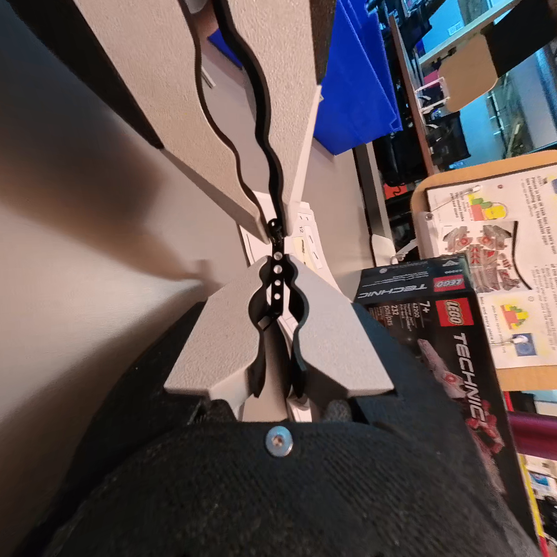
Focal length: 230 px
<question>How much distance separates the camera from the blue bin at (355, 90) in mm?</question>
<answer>About 271 mm</answer>
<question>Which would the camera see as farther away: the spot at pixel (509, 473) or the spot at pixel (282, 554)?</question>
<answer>The spot at pixel (509, 473)</answer>
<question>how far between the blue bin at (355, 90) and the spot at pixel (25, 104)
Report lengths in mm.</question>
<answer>About 297 mm</answer>
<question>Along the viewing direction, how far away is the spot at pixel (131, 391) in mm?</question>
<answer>About 63 mm</answer>
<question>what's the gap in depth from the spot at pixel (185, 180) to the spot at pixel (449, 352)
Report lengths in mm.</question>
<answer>About 92 mm</answer>
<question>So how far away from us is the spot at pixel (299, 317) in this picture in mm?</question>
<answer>About 103 mm</answer>
